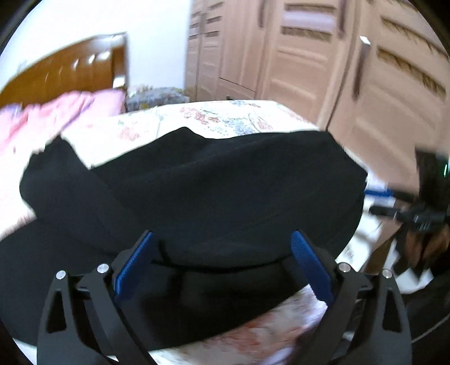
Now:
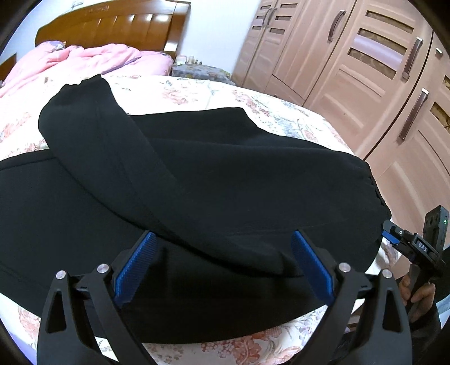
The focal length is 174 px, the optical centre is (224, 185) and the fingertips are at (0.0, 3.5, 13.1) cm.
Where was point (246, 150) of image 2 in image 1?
[199, 164]
